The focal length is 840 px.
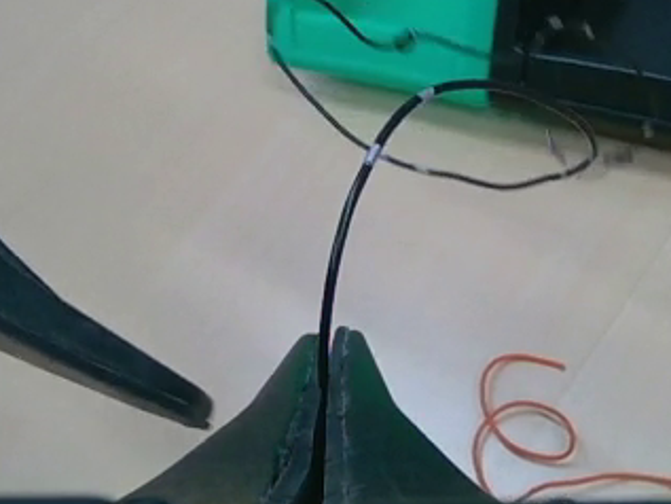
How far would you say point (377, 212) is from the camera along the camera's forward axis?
39.2 cm

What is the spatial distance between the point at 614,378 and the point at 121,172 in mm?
280

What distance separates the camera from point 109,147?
0.472 metres

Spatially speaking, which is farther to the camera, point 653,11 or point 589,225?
point 653,11

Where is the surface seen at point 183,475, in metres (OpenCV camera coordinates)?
(-0.015, 0.023, 0.086)

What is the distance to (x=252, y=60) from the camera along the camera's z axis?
46.9 cm

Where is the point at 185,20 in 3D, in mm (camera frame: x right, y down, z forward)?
(-90, -139, 504)

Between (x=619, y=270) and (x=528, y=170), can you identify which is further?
(x=528, y=170)

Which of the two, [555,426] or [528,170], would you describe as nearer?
[555,426]

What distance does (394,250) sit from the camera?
0.379 meters

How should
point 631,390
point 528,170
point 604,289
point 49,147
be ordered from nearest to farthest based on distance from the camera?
point 631,390, point 604,289, point 528,170, point 49,147

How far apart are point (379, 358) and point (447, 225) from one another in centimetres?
6.9

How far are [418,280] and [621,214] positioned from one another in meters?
0.091

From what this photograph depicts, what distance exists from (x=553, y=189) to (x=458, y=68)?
0.222 ft

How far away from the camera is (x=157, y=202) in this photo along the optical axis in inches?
17.33

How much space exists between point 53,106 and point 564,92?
30.9 centimetres

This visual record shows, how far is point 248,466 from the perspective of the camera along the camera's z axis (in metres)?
0.088

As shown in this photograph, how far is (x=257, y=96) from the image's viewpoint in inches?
17.88

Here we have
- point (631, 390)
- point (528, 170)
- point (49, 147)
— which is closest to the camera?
point (631, 390)

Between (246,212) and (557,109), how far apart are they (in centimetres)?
15.9

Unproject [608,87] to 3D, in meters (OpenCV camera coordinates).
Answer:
(0.111, -0.067, 0.335)

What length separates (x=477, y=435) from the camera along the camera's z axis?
12.85 inches

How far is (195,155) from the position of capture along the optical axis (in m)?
0.448
